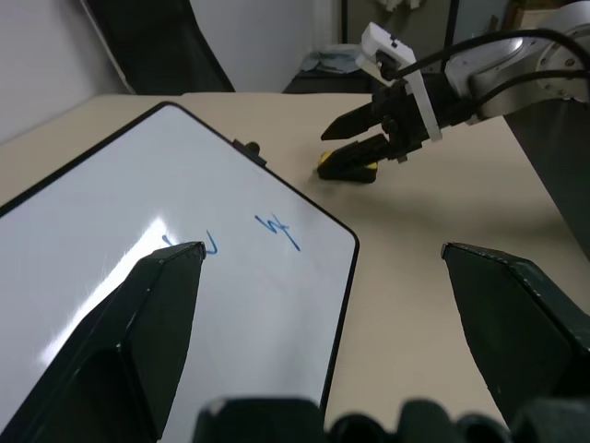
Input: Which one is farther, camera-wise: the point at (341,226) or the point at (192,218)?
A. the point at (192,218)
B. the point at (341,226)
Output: B. the point at (341,226)
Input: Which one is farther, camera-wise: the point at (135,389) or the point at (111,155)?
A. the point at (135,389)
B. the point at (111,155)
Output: B. the point at (111,155)
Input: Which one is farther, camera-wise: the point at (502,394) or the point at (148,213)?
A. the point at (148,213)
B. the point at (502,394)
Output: A. the point at (148,213)
